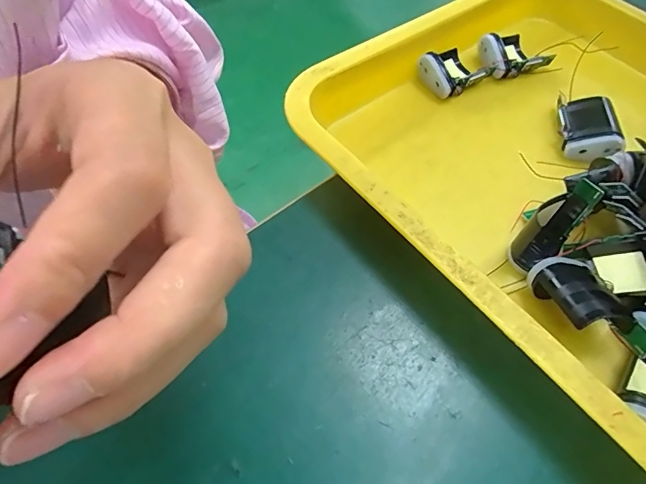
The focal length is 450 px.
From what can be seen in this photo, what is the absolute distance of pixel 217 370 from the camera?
21.9cm

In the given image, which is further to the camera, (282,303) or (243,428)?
(282,303)

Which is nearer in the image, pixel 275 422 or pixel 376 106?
pixel 275 422

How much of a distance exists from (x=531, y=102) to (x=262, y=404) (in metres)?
0.269

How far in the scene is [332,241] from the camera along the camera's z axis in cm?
25.6

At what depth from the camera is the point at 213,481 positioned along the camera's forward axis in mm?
198

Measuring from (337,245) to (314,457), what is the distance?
10.4 centimetres

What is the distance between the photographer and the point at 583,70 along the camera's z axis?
0.328 metres

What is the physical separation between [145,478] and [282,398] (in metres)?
0.060

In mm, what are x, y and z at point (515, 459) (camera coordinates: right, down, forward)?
(85, 94, 203)

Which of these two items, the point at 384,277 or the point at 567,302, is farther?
the point at 384,277

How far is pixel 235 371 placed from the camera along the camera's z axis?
220 millimetres

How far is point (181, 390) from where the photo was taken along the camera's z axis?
212 millimetres

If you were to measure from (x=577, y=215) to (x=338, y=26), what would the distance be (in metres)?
1.828

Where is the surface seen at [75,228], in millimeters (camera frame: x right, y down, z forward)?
(-46, -3, 90)

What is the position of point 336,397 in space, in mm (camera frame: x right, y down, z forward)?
(7, 70, 216)

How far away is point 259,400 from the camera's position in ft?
0.705

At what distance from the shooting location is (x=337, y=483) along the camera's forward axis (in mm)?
199

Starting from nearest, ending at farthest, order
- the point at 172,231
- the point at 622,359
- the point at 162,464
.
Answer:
the point at 172,231 → the point at 162,464 → the point at 622,359

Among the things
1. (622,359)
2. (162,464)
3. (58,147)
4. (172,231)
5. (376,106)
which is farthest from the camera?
(376,106)

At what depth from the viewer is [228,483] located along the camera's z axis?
0.651ft

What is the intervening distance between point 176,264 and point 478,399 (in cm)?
16.7

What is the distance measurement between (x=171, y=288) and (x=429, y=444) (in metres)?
0.155
